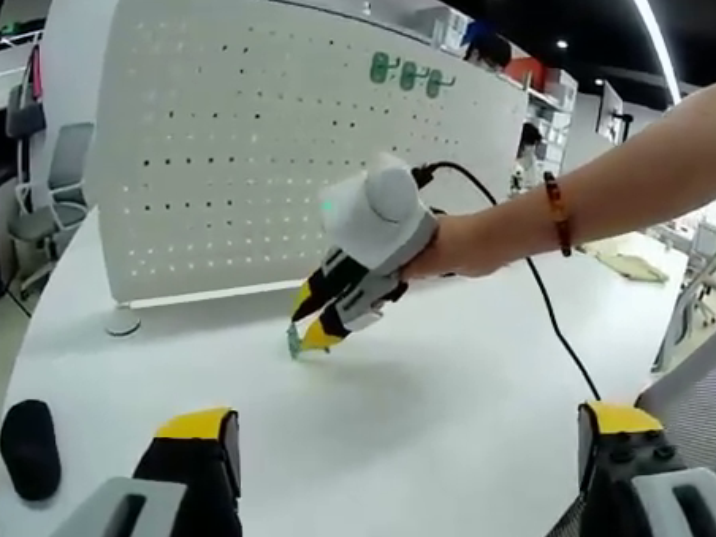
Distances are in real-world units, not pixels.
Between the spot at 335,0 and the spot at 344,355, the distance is 123.1 inches.
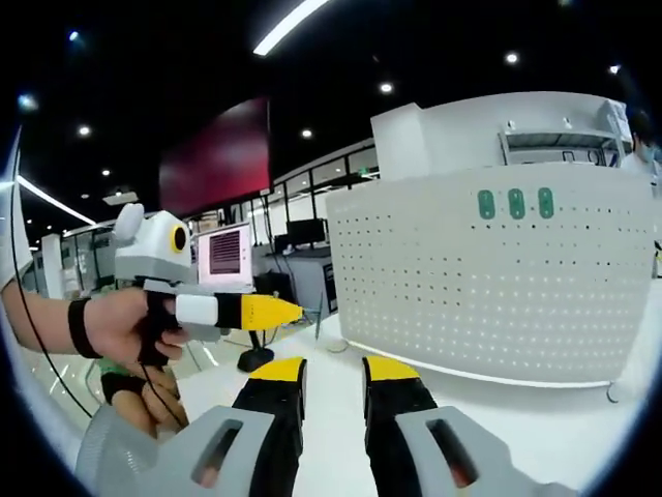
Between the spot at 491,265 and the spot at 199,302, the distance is 14.5 inches.
